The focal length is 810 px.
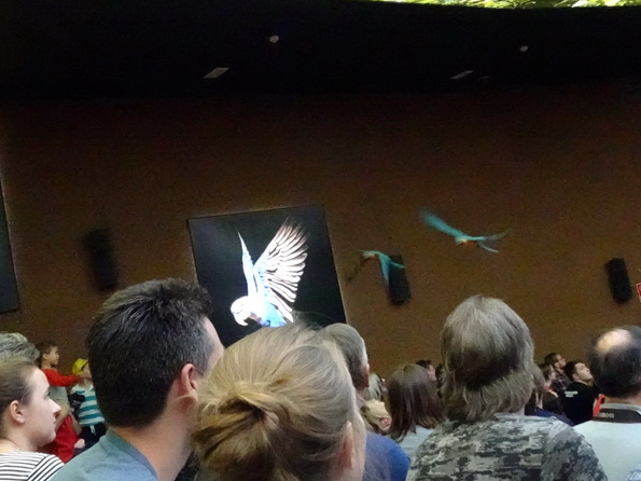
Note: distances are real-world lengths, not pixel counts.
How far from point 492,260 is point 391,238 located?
1.18 metres

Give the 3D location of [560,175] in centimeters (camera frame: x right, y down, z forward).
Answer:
(259, -71, 886)

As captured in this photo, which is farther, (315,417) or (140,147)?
(140,147)

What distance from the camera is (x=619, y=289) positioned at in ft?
28.5

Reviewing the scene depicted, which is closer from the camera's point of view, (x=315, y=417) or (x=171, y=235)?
(x=315, y=417)

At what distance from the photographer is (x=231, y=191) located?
7.18 metres

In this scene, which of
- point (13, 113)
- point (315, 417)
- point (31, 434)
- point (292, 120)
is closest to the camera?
point (315, 417)

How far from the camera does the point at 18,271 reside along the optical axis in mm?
6060

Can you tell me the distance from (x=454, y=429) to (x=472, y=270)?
6.68 meters

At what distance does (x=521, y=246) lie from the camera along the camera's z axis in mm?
8510

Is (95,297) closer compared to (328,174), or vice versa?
(95,297)

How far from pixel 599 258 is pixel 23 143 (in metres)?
5.97

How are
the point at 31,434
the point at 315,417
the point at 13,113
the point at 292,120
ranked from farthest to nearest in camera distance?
the point at 292,120 → the point at 13,113 → the point at 31,434 → the point at 315,417

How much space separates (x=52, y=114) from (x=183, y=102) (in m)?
1.18

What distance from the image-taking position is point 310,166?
300 inches

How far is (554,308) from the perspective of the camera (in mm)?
8444

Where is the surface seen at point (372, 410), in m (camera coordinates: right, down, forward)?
(0.16, 0.53, 2.60)

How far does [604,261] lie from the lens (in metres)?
8.82

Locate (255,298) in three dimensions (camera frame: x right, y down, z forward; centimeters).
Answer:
(-55, 49, 693)

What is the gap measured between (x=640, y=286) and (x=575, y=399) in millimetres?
4369

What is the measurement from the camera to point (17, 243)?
20.0ft

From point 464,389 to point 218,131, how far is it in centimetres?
590

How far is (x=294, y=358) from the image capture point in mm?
959
